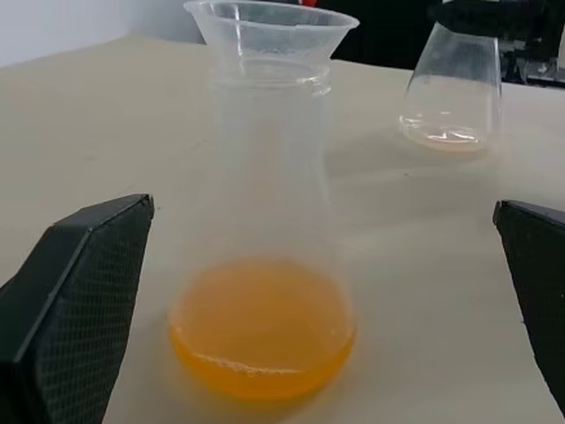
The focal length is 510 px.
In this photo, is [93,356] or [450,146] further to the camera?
[450,146]

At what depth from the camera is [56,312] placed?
2.46 inches

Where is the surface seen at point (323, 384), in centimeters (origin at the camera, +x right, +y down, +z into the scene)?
(1.8, 7.6, 22.9)

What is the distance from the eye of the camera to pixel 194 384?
0.22 metres

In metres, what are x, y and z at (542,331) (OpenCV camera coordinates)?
(0.042, 0.019, 0.081)

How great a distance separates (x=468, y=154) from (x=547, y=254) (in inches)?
16.21

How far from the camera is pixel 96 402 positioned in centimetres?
7.4

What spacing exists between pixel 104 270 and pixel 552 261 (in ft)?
0.23

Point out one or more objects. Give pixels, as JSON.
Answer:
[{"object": "bottle", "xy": [264, 169]}]

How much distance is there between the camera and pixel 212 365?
0.22 metres

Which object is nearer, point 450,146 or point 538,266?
point 538,266

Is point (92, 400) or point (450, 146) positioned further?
point (450, 146)

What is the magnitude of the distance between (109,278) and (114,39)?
84.4 cm

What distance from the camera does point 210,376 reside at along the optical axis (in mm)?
223

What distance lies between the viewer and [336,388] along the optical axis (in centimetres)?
22.7

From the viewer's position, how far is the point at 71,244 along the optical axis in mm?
71

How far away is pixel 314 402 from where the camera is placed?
220mm
